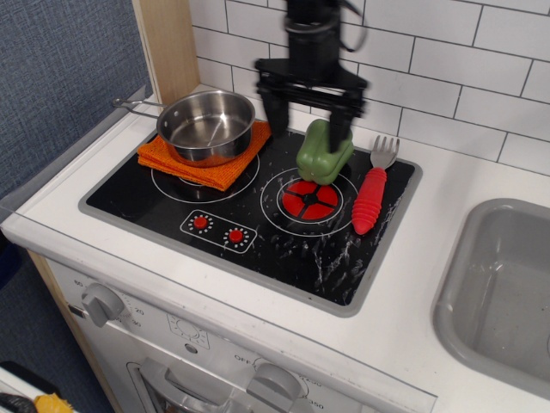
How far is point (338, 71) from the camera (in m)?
0.429
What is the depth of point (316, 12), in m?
0.378
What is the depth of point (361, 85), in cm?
41.3
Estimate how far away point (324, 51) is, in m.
0.407
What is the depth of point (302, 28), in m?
0.389
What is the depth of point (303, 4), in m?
0.378
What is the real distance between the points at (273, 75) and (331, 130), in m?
0.069
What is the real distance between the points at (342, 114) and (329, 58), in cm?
4.6
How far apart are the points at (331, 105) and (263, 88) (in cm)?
6.0
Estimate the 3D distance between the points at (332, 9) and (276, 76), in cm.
8.3
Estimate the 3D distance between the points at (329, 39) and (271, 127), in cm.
9.8
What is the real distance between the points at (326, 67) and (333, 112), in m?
0.036
